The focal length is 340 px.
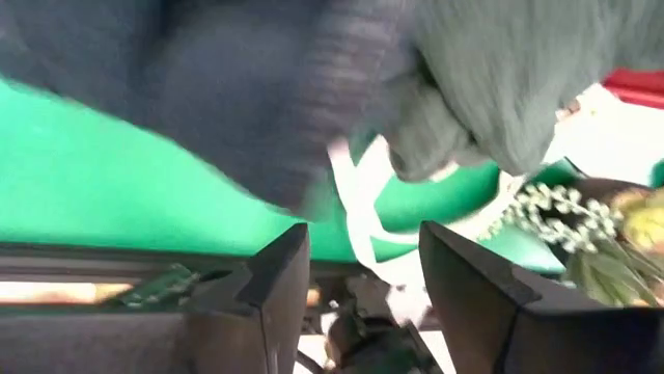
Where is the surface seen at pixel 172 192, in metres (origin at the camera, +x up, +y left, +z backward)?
(-0.004, 0.115, -0.243)

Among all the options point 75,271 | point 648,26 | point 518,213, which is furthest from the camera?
point 518,213

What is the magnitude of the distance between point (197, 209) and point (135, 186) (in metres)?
0.044

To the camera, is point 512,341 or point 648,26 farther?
point 648,26

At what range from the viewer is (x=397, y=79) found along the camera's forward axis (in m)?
0.195

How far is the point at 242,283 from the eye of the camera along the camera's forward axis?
65mm

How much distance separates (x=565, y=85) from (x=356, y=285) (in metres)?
0.199

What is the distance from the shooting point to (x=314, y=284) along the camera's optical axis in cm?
29.3

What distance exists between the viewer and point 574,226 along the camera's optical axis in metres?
0.298

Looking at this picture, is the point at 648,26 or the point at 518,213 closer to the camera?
the point at 648,26

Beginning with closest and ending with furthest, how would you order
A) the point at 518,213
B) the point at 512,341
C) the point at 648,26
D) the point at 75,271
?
the point at 512,341 < the point at 648,26 < the point at 75,271 < the point at 518,213

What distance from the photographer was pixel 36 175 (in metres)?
0.215

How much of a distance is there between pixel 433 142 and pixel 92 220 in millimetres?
238

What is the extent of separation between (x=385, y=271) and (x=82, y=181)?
0.245m

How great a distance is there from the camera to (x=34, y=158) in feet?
0.692

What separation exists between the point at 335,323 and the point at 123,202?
0.185 meters

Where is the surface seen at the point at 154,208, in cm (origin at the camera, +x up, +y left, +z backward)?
(-1.5, 12.8, -24.3)

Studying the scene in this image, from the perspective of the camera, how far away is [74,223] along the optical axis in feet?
0.762

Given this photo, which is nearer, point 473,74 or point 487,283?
point 487,283

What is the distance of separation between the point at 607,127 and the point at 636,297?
15.2 cm

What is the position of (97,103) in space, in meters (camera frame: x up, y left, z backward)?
(0.050, 0.141, -0.201)

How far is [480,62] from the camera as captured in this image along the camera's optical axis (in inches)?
6.98

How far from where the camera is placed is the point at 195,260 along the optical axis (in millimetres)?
264
